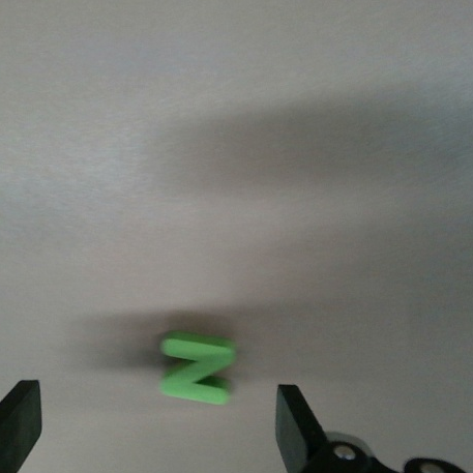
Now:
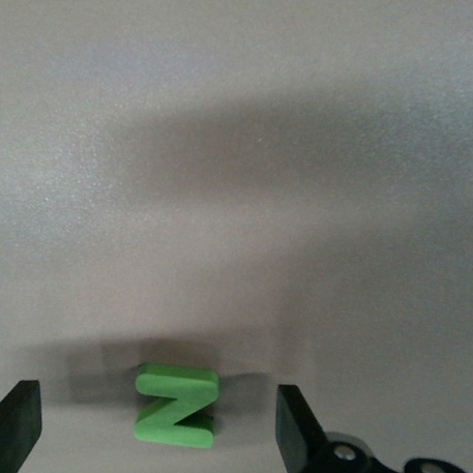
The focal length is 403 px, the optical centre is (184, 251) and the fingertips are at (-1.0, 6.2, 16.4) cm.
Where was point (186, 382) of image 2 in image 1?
[205, 347]
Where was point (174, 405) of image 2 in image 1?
[195, 366]
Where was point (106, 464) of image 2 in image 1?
[134, 414]
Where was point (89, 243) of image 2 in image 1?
[128, 228]
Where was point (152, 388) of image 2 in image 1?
[176, 351]
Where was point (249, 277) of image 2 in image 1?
[264, 261]
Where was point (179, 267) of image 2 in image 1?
[203, 251]
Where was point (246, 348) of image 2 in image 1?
[259, 321]
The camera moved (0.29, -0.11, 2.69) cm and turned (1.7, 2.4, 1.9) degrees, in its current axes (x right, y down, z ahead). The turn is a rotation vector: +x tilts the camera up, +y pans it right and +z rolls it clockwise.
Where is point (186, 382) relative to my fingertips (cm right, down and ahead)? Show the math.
Same point in image 1: (205, 347)
Lens distortion: small
Without the rotation = (205, 347) rotated by (-1.7, -2.4, -1.9) degrees = (192, 359)
Shift in y = 359 - 382 = -23 px
Pixels from centre = 359 - 251 = 108 px
Depth = (focal length * move down - pixels from centre * move ahead) / shift = (403 * (-0.11) - 108 * 2.69) / (-23) = (-44.33 - 290.52) / (-23) = -334.85 / (-23) = 14.6 cm
Right of the camera = (x - centre x) * depth / focal length = (186 - 184) * 14.6 / 403 = 0.1 cm
Down from the camera = (y - centre y) * depth / focal length = (382 - 251) * 14.6 / 403 = 4.7 cm
From the fingertips = (right, down, depth) - fingertips = (0.1, 4.7, 14.6) - (-1.0, 6.2, 16.4) = (1.1, -1.5, -1.8) cm
Would the fingertips close on that exact spot? maybe
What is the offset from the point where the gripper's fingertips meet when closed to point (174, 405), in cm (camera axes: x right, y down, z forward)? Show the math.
Same point in image 1: (195, 366)
Lens distortion: small
Without the rotation = (195, 366) rotated by (-1.7, -2.4, -1.9) degrees = (182, 379)
Shift in y = 379 - 405 = -26 px
Pixels from centre = 379 - 251 = 128 px
Depth = (focal length * move down - pixels from centre * move ahead) / shift = (403 * (-0.11) - 128 * 2.69) / (-26) = (-44.33 - 344.32) / (-26) = -388.65 / (-26) = 14.9 cm
Right of the camera = (x - centre x) * depth / focal length = (174 - 184) * 14.9 / 403 = -0.4 cm
Down from the camera = (y - centre y) * depth / focal length = (405 - 251) * 14.9 / 403 = 5.7 cm
From the fingertips = (right, down, depth) - fingertips = (-0.4, 5.7, 14.9) - (-1.0, 6.2, 16.4) = (0.6, -0.5, -1.5) cm
Would the fingertips close on that exact spot? yes
